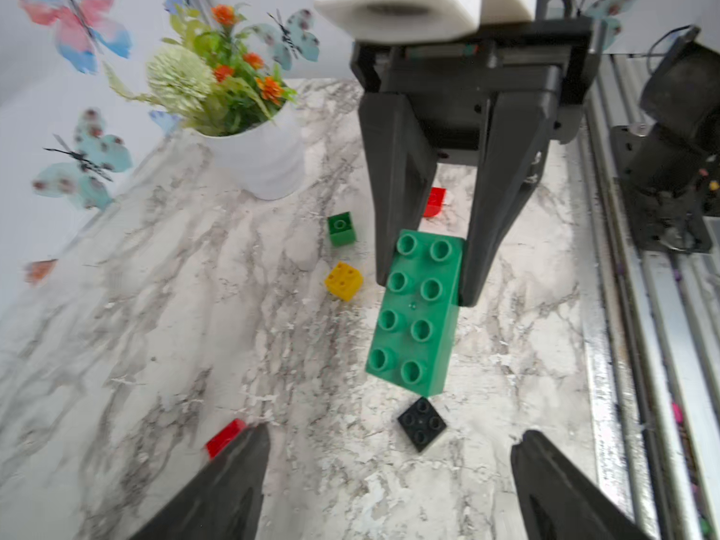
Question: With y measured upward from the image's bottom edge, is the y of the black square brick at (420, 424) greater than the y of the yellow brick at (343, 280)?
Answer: no

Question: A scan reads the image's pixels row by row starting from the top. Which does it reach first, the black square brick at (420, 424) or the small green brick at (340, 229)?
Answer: the small green brick

